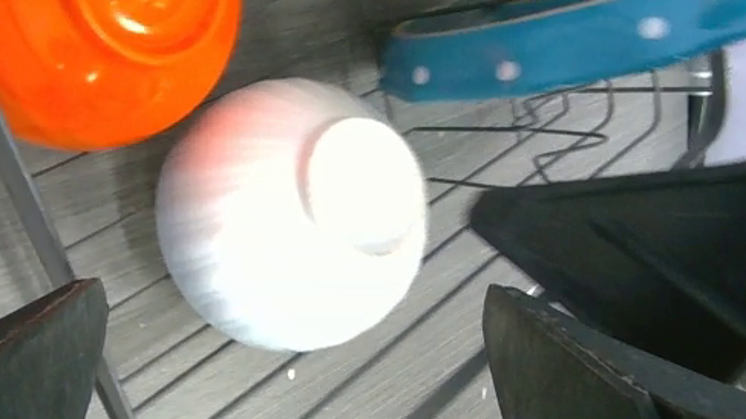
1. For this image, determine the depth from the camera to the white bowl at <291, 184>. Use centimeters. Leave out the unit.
23.3
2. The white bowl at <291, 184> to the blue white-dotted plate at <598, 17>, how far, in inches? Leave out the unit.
4.8
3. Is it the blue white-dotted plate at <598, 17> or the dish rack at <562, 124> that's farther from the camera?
dish rack
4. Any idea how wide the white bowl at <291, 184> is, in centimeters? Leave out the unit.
10.7
